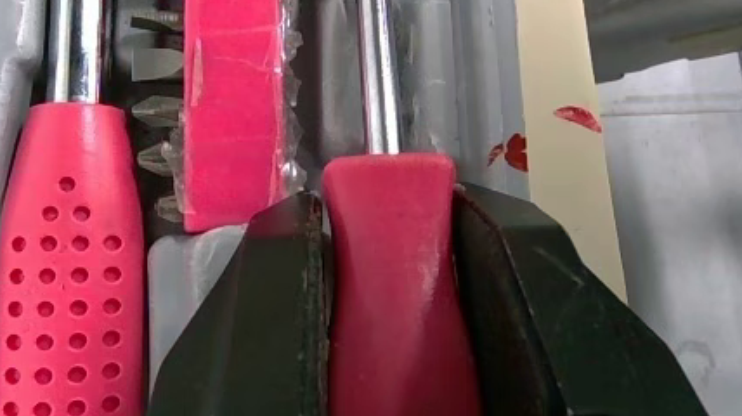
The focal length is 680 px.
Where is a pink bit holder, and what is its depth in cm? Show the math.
Pixel: (238, 97)
Edges: (184, 89), (283, 89)
Span in pixels = 283 - 184 = 99 px
True span ≈ 1.5 cm
Distance from the camera = focal length * true span / span in pixels = 680 * 1.5 / 99 = 10.3 cm
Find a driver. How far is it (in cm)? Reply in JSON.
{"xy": [390, 333], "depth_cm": 8.1}
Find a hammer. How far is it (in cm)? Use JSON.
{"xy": [70, 248], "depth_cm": 9.8}
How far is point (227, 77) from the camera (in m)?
0.11
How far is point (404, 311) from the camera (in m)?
0.08
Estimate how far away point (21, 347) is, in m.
0.10
